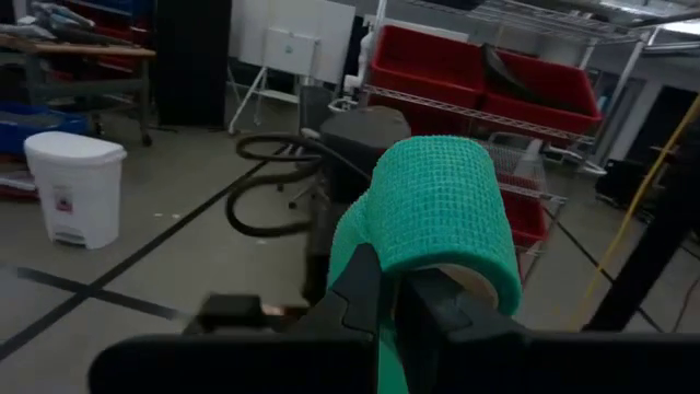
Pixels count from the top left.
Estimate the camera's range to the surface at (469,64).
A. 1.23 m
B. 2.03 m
B
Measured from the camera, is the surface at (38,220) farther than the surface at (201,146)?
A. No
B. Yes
A
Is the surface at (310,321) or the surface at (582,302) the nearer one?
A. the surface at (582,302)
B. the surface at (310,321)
B
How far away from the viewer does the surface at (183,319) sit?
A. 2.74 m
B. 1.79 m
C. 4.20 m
B
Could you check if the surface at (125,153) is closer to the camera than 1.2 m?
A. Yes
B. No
B
